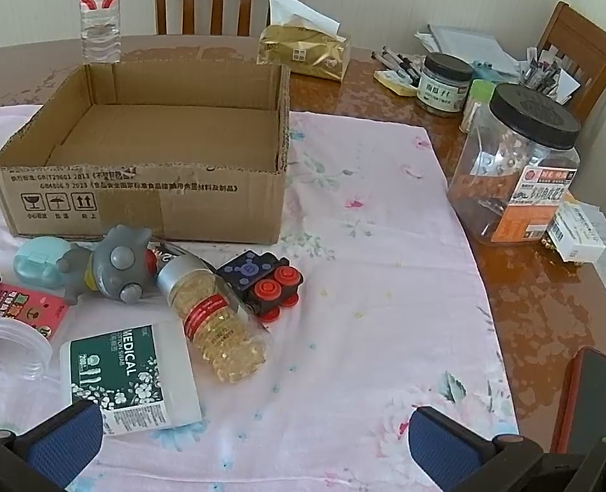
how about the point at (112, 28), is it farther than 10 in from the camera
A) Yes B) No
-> A
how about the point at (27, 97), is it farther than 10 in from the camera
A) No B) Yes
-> B
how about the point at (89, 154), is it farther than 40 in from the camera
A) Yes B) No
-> B
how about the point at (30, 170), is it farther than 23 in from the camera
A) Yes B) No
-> B
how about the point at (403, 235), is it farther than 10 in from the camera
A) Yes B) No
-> A
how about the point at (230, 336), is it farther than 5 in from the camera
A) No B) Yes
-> B
